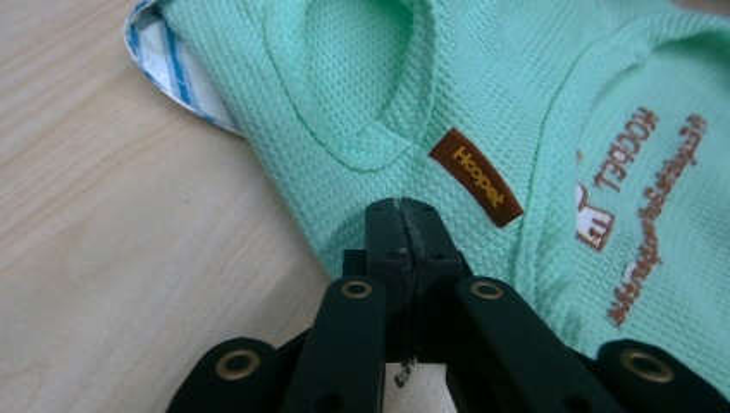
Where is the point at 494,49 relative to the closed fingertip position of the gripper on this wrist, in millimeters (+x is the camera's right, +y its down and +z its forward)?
(34, -61, 13)

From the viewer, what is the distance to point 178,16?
112 mm

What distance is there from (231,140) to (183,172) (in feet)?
0.060

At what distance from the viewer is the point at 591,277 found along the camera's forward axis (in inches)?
3.86

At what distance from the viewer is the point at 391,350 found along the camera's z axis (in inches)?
3.07

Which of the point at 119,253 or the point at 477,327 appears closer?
the point at 477,327

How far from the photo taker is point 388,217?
0.290 feet

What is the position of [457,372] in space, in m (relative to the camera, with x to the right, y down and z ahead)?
(0.018, 0.032, 0.072)

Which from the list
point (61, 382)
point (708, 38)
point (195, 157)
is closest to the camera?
point (61, 382)

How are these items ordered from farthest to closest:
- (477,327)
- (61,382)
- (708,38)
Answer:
(708,38) > (61,382) > (477,327)

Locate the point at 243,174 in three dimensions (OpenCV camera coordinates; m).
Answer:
(-0.039, -0.010, 0.119)

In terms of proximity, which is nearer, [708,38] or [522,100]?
[522,100]

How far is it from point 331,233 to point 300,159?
0.069 feet

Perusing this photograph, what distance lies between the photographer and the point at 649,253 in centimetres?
10.6

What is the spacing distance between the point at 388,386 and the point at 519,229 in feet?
0.171

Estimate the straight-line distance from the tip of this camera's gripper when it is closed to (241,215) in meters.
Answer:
0.047

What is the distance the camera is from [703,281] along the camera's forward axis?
121 millimetres

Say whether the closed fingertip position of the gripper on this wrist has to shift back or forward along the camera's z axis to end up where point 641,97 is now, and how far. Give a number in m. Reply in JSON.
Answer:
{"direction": "forward", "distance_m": 0.027}

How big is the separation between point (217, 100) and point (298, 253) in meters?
0.054

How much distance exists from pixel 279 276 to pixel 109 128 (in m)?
0.074

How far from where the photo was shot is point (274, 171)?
98 millimetres

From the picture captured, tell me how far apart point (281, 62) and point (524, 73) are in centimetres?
8.1

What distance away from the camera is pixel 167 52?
0.123 meters

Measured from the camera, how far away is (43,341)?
9.6cm

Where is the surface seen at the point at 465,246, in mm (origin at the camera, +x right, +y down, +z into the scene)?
(26, 10, 96)

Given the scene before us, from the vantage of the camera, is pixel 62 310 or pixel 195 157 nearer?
pixel 62 310

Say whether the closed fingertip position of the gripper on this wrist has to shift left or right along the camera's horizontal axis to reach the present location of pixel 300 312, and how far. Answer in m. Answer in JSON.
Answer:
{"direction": "left", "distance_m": 0.028}
